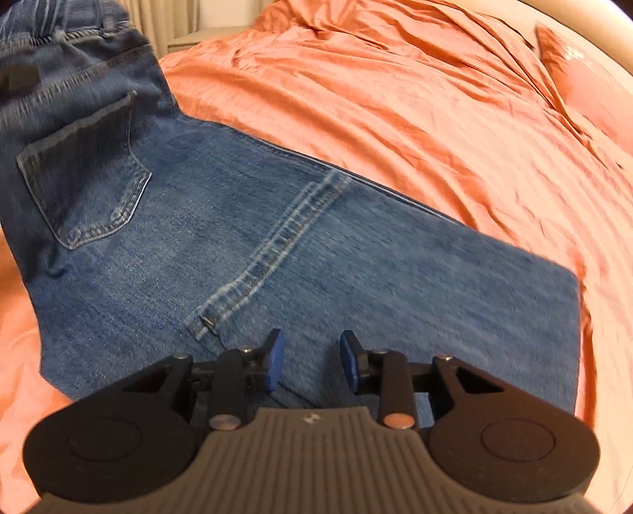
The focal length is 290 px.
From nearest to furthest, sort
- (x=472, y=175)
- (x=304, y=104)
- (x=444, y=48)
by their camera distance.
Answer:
(x=472, y=175) → (x=304, y=104) → (x=444, y=48)

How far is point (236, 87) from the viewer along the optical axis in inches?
14.54

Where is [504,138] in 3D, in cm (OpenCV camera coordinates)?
(30.5, -20.2, 36.5)

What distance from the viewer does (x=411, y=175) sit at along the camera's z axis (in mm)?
276

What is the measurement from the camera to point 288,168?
260 mm

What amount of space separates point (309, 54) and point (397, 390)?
635 millimetres

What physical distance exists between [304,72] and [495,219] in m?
0.39

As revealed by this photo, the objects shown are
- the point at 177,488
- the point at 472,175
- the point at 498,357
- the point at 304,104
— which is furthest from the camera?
the point at 304,104

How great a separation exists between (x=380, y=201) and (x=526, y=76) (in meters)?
0.77

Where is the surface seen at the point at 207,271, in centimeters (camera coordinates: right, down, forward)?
(-7.4, 0.5, 19.8)

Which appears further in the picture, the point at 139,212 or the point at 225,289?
the point at 139,212

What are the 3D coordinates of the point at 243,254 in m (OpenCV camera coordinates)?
(-0.050, -0.008, 0.207)

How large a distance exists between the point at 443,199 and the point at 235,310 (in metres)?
0.22

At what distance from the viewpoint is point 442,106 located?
0.40 metres

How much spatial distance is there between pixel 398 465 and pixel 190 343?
0.15 meters

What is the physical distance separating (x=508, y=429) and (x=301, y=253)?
0.18 metres

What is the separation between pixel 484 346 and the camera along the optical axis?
0.555 feet

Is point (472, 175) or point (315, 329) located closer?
point (315, 329)

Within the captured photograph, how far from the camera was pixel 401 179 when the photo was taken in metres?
0.27

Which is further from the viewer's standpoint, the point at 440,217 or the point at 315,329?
the point at 440,217

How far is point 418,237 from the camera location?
22.0 centimetres

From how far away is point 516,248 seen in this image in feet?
0.68

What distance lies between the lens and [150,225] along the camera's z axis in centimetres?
22.0
